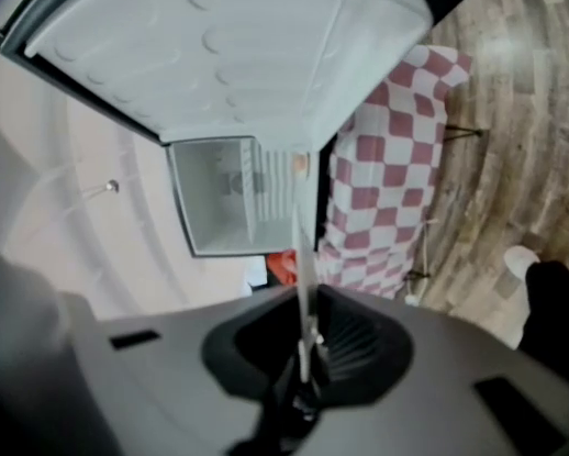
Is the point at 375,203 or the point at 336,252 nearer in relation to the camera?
the point at 375,203

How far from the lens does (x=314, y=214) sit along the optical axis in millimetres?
518

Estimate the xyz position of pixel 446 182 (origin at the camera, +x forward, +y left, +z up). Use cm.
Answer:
(60.3, -84.7, 21.5)

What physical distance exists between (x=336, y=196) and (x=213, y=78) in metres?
0.379

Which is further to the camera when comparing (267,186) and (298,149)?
(267,186)

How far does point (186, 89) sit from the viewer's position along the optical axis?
0.175 m

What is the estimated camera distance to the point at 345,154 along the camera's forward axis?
0.345m

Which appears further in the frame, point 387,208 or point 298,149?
point 387,208

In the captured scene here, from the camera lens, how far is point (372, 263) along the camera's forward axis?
506mm

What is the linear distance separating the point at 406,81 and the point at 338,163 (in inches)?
11.03

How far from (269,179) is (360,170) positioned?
39.0cm

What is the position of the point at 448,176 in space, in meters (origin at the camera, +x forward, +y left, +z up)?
(0.583, -0.847, 0.246)

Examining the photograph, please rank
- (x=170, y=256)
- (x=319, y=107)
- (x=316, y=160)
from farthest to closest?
1. (x=170, y=256)
2. (x=316, y=160)
3. (x=319, y=107)

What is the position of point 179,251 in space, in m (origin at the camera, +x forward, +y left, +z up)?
(2.986, 2.009, -0.474)

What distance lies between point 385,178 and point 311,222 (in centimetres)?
27.0

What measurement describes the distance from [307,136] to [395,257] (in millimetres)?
509

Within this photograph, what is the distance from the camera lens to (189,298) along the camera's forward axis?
365.3cm

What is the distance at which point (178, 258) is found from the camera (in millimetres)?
3075

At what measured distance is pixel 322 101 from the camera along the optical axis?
0.728ft

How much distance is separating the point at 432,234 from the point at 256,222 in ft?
3.221

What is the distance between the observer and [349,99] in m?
0.153

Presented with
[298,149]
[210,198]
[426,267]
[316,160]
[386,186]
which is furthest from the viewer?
[426,267]

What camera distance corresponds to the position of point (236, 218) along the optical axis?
72.3cm
